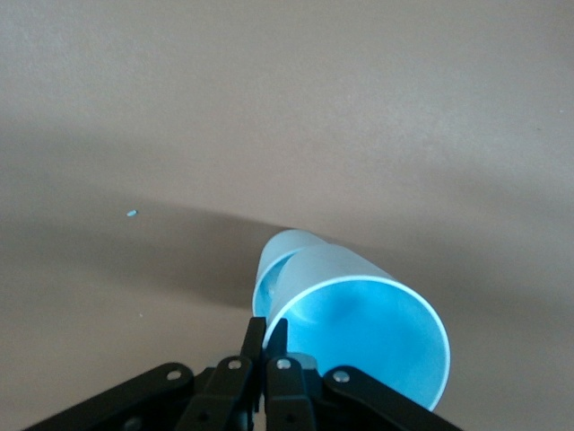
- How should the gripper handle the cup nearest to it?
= It should apply gentle pressure to the wall, so that the cup is neither deformed nor dropped.
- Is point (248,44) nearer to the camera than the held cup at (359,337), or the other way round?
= held cup at (359,337)
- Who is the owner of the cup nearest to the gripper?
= The owner of the cup cannot be determined from the photo.
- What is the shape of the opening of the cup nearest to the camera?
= Round.
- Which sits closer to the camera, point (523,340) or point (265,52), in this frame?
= point (265,52)
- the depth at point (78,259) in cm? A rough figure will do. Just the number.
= 28
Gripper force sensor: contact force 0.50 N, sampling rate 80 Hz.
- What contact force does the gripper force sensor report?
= 0.50 N.
